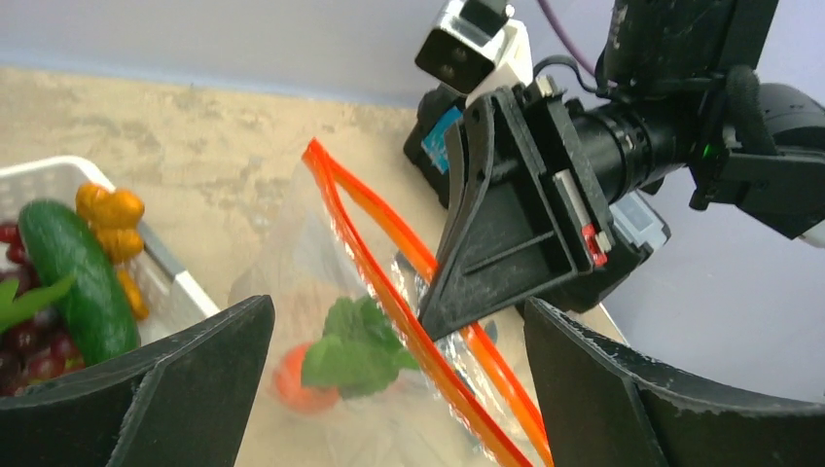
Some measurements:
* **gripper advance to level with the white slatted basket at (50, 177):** 191 millimeters
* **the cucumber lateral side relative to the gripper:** left
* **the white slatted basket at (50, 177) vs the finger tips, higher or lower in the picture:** higher
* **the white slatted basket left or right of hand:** left
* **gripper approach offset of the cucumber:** 119 millimeters
